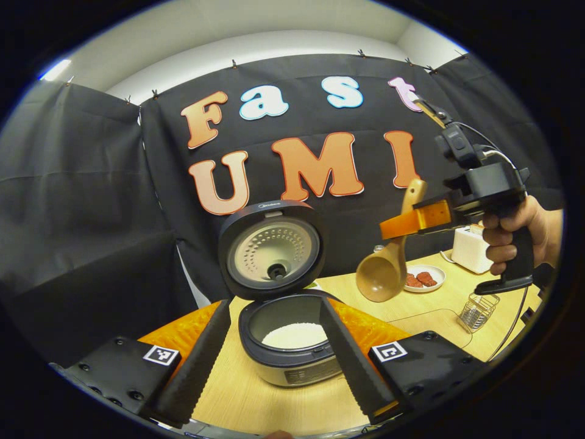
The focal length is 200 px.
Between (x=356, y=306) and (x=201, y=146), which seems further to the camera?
(x=201, y=146)

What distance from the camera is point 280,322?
41.8 cm

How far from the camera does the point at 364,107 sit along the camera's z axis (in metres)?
0.688

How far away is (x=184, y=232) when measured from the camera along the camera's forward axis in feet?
3.111

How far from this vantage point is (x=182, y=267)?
961mm

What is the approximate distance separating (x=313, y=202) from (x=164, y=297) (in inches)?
35.20

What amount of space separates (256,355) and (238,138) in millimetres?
903

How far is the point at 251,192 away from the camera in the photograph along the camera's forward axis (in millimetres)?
850

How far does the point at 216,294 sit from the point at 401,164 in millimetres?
1275

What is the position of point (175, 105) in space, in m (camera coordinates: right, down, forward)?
(-0.650, -0.764, 0.789)

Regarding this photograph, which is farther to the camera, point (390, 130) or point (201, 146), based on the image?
point (201, 146)

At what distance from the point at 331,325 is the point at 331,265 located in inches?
31.84

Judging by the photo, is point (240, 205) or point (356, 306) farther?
point (240, 205)

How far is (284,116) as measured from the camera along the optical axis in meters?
0.756

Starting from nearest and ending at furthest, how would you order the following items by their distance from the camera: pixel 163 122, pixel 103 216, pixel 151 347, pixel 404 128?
1. pixel 151 347
2. pixel 103 216
3. pixel 404 128
4. pixel 163 122

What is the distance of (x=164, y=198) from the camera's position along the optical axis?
88.9 centimetres

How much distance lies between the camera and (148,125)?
0.799m

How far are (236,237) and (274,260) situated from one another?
0.386ft

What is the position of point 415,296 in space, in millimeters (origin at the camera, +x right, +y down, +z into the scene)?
(430, 289, 515)

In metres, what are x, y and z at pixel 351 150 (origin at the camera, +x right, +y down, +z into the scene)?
(0.253, -0.326, 0.745)

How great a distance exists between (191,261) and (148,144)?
0.833 metres

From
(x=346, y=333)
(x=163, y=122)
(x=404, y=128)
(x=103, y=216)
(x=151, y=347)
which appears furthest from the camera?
(x=163, y=122)

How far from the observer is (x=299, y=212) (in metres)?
0.355
